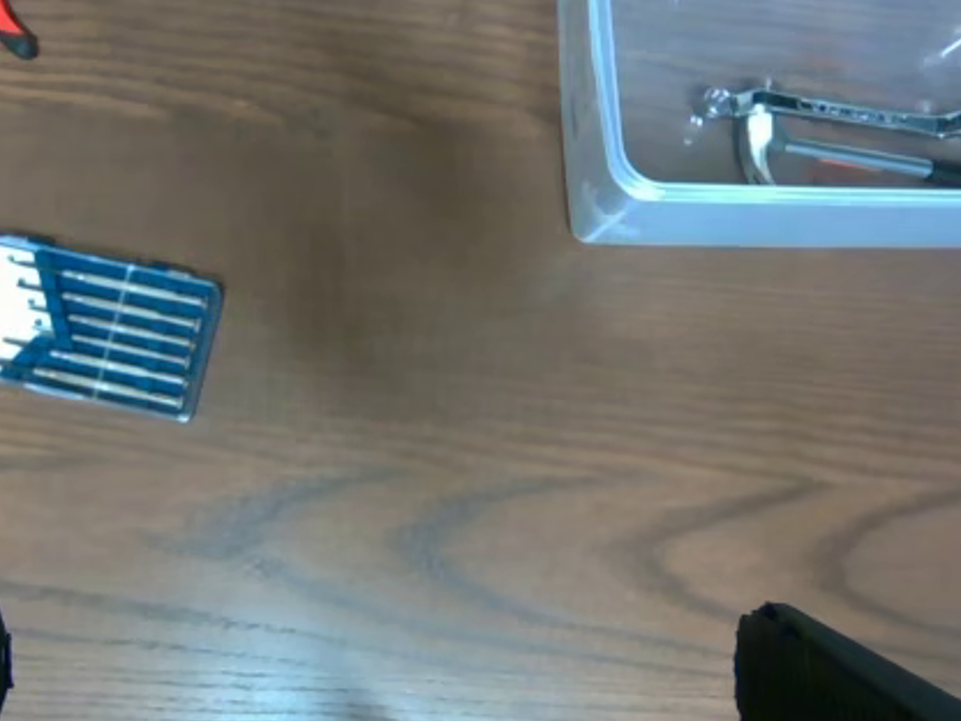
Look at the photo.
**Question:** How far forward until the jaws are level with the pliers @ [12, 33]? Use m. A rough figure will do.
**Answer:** 0.36 meters.

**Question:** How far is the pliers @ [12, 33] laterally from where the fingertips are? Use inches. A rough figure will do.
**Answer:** 8 inches left.

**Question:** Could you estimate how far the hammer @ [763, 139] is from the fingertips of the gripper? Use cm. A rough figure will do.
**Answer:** 40 centimeters.

